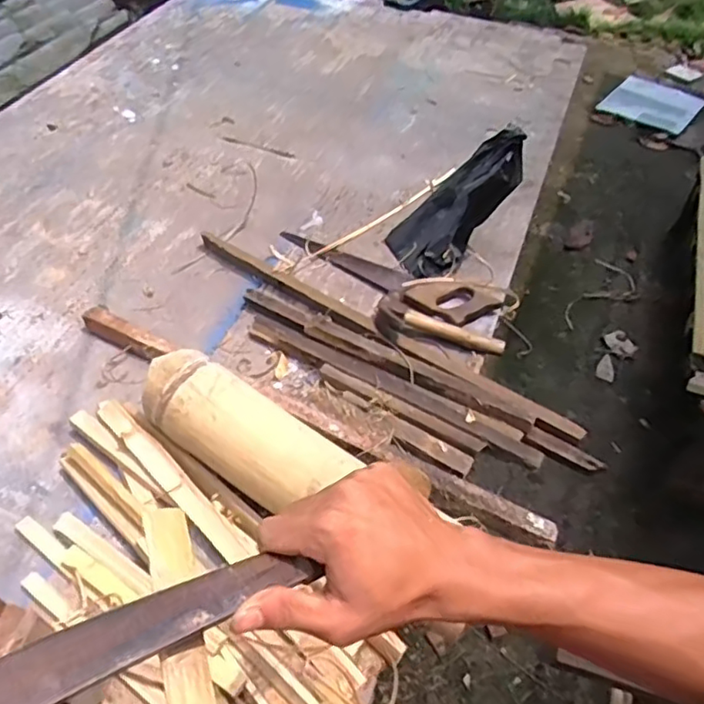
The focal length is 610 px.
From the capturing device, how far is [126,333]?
940 mm

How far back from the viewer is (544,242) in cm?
209.5

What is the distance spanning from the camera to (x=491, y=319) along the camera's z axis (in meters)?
1.024

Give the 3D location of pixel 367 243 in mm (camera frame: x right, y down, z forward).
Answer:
(28, -205, 1139)

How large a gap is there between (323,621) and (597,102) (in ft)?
8.815

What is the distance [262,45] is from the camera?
153.2 centimetres

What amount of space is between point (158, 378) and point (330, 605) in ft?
1.766

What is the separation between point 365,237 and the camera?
114.7cm

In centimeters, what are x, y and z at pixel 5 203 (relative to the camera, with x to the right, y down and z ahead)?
(-66.9, -28.6, 117.0)

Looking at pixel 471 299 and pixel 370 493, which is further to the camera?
pixel 471 299

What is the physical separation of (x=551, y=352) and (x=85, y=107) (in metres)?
1.414

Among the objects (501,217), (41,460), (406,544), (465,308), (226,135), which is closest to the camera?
(406,544)

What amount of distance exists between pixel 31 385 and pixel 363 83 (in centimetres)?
102.7

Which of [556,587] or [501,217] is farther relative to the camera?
[501,217]

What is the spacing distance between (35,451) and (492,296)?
0.737 m

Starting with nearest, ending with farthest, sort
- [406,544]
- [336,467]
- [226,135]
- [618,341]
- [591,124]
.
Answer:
[406,544] < [336,467] < [226,135] < [618,341] < [591,124]

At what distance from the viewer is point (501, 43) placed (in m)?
1.586

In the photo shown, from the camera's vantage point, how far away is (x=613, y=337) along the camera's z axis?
1973 millimetres

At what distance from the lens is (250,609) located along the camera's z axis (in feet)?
1.015

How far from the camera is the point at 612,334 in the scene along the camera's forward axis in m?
1.984

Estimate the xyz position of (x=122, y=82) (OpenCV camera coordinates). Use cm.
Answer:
(-54.0, -63.4, 142.7)

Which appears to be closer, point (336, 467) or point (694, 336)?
point (336, 467)

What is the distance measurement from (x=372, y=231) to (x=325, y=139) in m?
0.325
